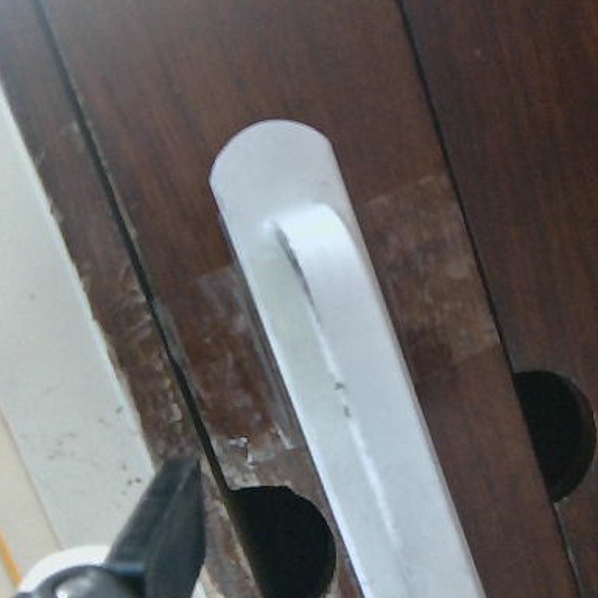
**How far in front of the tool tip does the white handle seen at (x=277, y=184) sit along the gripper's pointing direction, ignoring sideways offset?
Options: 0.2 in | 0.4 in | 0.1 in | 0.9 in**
0.9 in

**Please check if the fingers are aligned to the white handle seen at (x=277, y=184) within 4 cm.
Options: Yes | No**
No

